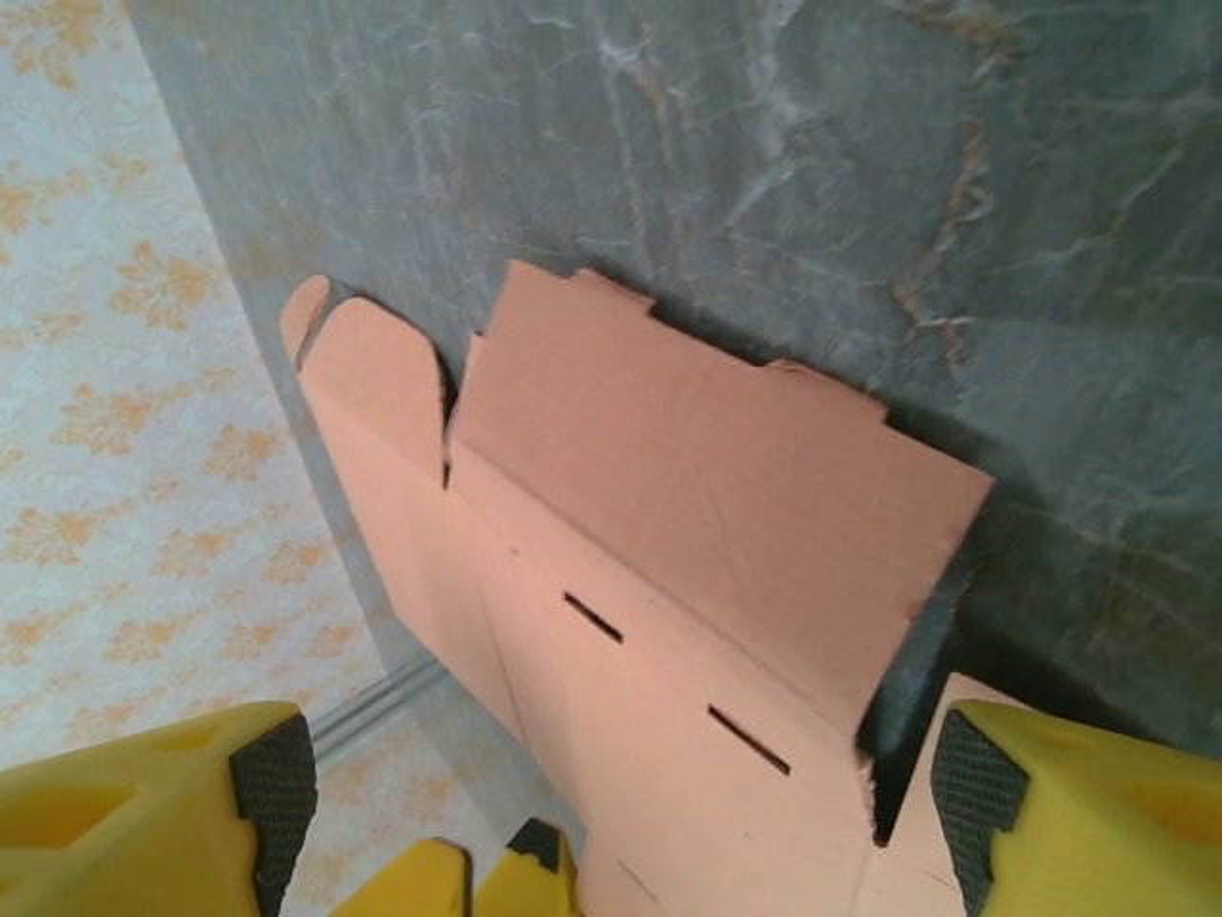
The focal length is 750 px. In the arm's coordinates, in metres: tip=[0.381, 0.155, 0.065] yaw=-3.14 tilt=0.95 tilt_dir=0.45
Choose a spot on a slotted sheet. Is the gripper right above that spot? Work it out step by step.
Slotted sheet: pixel (709, 497)
Where the gripper would land: (803, 591)
Offset right in the picture ≈ -0.022 m
Offset up in the picture ≈ 0.000 m
Picture right, in the arm's axes = (cos(yaw), sin(yaw)) = (cos(-3.14), sin(-3.14)) = (-1.000, -0.002)
Picture up, in the arm's axes = (-sin(yaw), cos(yaw)) = (0.002, -1.000)
Move = offset right × picture right + offset up × picture up = -0.022 × (-1.000, -0.002) + 0.000 × (0.002, -1.000) = (0.022, 0.000) m
Goal = tip + move = (0.381, 0.155) + (0.022, 0.000) = (0.403, 0.155) m
Distance to move = √(0.022² + 0.000²) = 0.022 m
Lined up (within 0.02 m)? 0.022 ≥ 0.02, so no
